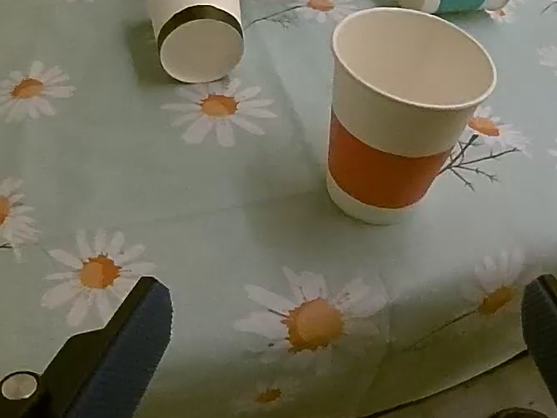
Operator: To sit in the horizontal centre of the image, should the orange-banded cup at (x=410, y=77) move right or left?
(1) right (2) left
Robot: (2)
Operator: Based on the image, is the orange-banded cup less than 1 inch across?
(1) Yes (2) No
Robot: (2)
